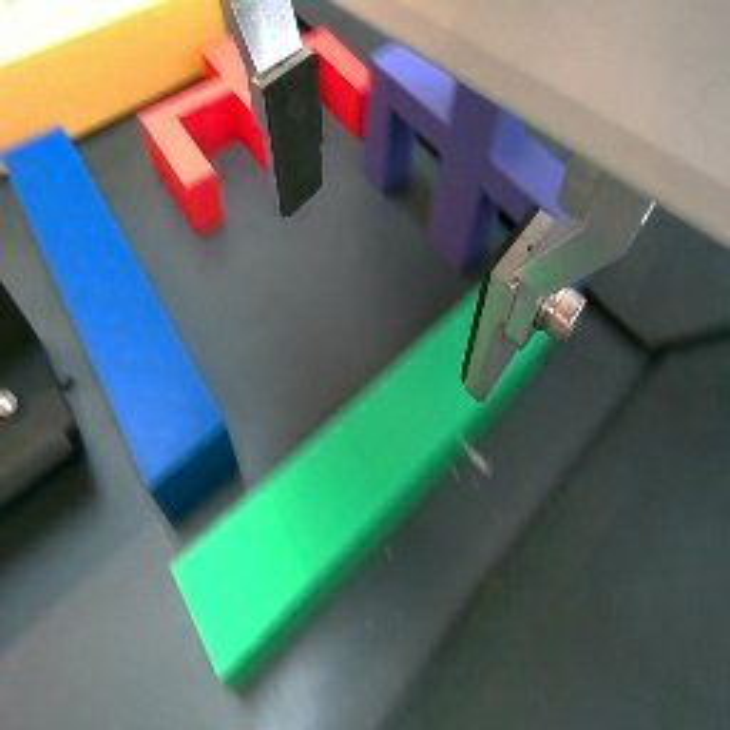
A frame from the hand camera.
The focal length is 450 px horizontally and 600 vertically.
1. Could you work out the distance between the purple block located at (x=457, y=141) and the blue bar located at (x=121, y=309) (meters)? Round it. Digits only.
0.19
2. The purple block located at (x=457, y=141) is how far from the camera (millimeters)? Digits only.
247
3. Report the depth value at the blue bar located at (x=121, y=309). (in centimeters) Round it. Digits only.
22
